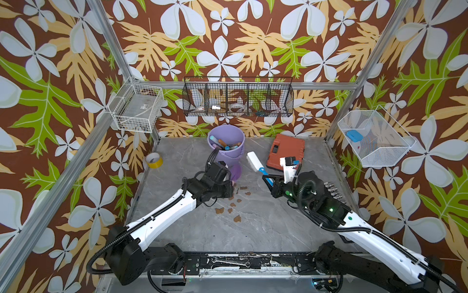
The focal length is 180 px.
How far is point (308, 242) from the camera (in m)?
0.817
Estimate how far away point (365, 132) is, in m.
0.885
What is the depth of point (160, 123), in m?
1.169
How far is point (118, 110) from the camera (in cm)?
79.1
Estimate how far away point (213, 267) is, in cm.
75.5
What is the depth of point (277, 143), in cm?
113.5
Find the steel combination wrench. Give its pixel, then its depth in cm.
(213, 259), 77.2 cm
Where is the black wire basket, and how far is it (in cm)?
(213, 96), 98.4 cm
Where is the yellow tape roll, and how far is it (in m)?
(153, 160), 1.113 m
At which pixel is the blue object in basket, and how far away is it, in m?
(354, 135), 0.868 m
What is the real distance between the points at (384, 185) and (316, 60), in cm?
64.9
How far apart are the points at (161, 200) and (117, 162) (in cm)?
28.4
